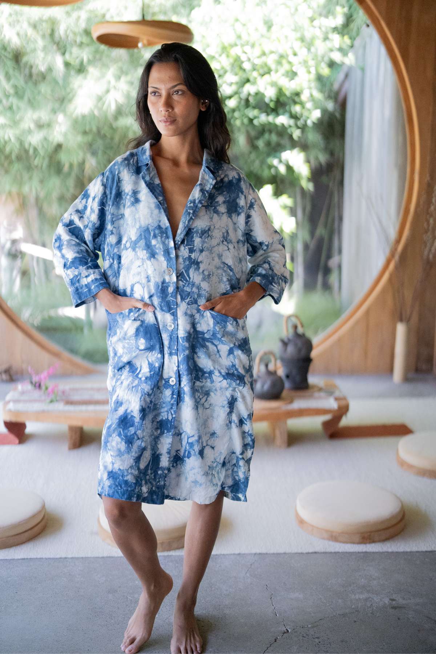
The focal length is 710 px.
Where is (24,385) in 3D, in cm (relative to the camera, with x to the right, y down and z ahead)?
(-105, 32, 384)

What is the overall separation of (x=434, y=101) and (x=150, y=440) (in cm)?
410

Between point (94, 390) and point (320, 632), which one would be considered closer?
point (320, 632)

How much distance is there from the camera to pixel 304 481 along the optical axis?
10.5ft

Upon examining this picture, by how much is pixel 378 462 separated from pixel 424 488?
1.19ft

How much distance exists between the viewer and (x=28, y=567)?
7.79ft

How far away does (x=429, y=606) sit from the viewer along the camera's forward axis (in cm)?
213

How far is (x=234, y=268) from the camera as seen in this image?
186cm

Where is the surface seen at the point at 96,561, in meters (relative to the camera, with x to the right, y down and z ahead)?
(-0.42, 0.80, 2.42)

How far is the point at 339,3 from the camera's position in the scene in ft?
17.6

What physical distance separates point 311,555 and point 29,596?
0.95 m

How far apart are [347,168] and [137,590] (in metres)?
4.16

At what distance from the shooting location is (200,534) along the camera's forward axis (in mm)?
1900

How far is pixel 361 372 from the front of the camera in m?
5.30

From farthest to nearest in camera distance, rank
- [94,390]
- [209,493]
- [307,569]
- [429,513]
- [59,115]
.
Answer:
[59,115] → [94,390] → [429,513] → [307,569] → [209,493]

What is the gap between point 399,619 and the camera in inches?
81.1

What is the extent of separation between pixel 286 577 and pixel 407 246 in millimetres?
3336

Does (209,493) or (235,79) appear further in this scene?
(235,79)

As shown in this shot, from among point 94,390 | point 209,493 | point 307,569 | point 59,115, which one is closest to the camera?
point 209,493

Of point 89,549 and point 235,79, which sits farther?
point 235,79

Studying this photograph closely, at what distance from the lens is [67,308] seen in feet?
18.9

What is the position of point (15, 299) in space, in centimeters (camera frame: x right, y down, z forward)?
(-163, -22, 571)

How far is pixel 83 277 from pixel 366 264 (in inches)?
162
